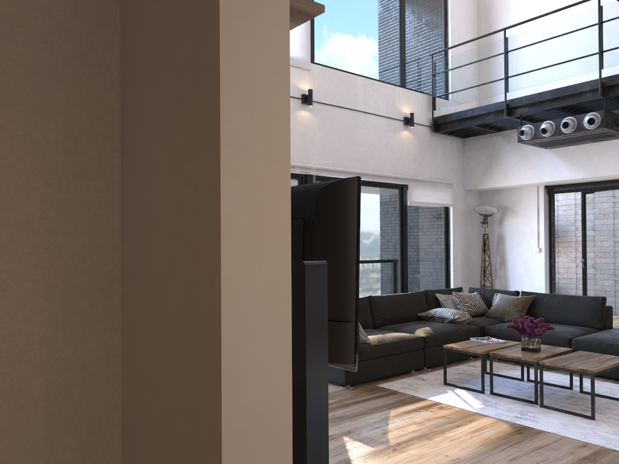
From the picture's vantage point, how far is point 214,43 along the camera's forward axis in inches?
30.9

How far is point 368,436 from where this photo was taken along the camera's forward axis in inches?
138

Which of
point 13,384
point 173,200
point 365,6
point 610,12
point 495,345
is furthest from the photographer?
point 365,6

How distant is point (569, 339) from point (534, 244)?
2.46 m

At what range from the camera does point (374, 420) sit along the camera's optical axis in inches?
150

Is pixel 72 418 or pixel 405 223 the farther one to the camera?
pixel 405 223

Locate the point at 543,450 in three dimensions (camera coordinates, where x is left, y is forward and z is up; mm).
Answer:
(-1412, 3238, -1270)

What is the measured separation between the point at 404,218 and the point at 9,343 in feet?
20.9

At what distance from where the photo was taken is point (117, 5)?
1083 millimetres

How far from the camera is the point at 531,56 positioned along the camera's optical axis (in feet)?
20.5

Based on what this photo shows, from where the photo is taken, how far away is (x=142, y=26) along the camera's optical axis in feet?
3.26

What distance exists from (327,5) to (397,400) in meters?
4.52

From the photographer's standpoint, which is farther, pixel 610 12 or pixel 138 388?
pixel 610 12

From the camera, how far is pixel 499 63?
656 centimetres

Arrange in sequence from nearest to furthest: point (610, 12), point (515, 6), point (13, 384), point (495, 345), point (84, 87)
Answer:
point (13, 384), point (84, 87), point (495, 345), point (610, 12), point (515, 6)

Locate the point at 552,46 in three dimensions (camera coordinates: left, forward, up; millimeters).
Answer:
(-2739, 6049, 2191)

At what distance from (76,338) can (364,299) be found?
4.96m

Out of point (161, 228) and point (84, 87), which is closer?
point (161, 228)

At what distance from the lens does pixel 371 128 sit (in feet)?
21.7

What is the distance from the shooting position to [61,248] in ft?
3.31

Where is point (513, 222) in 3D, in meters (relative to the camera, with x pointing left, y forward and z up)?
(-2.91, 7.64, 0.25)

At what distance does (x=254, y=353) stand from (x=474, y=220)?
7.62 m

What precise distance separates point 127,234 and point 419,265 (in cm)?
652
